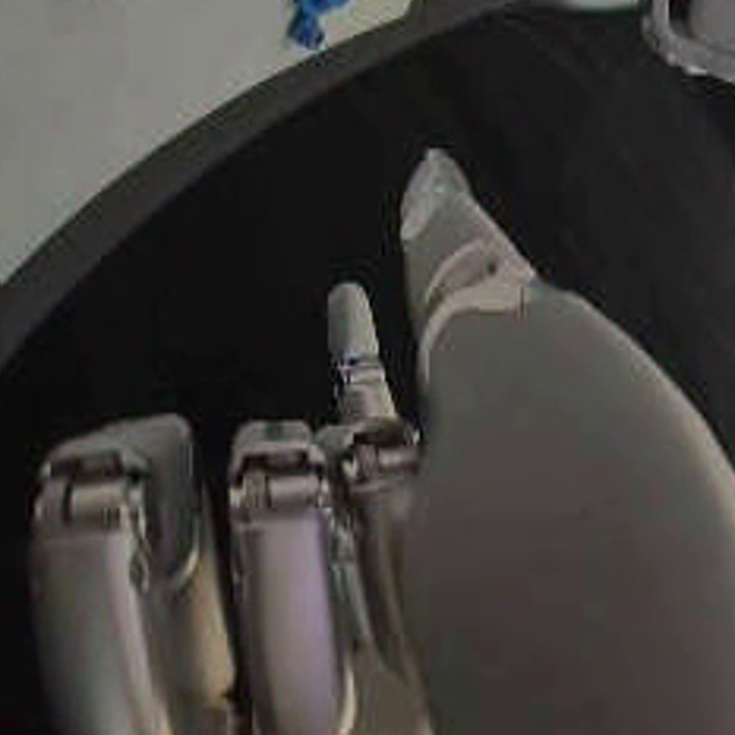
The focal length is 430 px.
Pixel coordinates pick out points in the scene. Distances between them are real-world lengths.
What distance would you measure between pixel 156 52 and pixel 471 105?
3.180ft

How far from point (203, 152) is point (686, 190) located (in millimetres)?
1753

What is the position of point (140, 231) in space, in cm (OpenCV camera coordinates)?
(-17.5, -8.1, 30.1)

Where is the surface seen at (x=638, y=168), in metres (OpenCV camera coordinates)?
(0.916, -0.574, 1.212)

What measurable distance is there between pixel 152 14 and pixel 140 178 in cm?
12.0

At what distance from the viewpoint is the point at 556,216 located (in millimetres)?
989

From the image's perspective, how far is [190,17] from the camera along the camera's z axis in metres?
0.192

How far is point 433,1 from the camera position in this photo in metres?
0.404

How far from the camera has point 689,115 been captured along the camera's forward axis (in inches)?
60.91

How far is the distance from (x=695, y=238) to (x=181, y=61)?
1.697 m

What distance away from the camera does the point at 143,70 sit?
0.632 ft

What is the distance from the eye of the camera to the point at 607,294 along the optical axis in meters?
0.980

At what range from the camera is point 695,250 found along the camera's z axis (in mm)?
1223

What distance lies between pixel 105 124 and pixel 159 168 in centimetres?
9.0

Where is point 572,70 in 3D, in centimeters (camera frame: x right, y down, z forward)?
(66.9, -84.2, 122.2)

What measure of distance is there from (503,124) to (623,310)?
1.691 feet

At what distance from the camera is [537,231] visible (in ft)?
3.115

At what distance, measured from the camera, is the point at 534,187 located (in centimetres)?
99.0
